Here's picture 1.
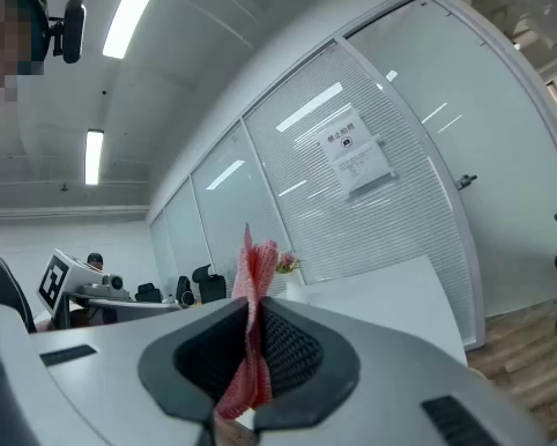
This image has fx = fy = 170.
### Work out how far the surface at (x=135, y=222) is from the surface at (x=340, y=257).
approx. 462 cm

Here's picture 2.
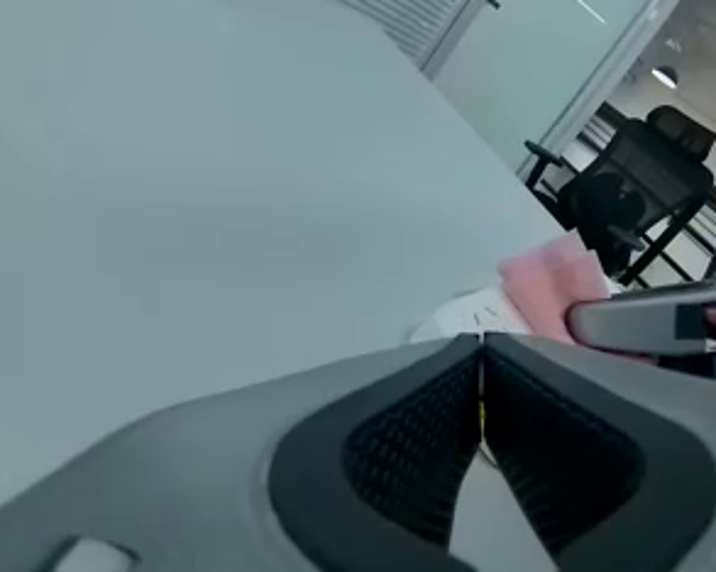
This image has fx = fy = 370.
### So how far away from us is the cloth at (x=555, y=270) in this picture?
approx. 20 cm

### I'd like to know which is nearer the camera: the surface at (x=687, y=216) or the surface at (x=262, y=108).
the surface at (x=262, y=108)

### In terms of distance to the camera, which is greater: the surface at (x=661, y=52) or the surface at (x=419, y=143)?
the surface at (x=661, y=52)

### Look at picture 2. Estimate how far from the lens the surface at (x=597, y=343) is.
approx. 19 cm

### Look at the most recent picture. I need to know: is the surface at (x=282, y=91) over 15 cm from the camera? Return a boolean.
true

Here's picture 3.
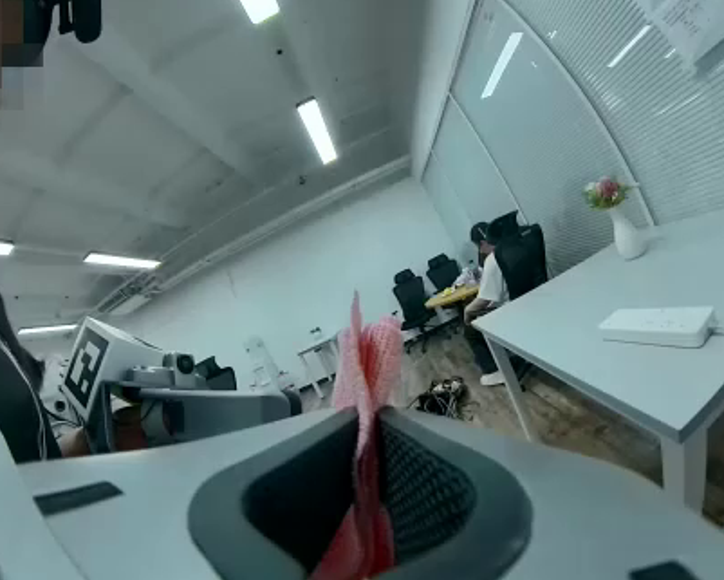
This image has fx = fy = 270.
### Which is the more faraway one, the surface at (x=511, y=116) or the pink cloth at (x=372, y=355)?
the surface at (x=511, y=116)

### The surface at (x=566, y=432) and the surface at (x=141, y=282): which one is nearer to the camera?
the surface at (x=566, y=432)

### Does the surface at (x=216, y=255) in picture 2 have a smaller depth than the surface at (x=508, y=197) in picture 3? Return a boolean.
true

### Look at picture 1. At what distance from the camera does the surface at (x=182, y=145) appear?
approx. 241 cm

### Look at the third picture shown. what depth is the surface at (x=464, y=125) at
approx. 233 cm

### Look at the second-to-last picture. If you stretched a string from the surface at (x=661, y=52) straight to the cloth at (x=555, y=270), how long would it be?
approx. 572 cm

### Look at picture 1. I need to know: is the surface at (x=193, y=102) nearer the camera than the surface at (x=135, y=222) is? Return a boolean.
true

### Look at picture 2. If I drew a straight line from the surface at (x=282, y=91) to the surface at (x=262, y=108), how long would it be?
approx. 5 cm

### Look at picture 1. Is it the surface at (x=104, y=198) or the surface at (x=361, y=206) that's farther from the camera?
the surface at (x=104, y=198)

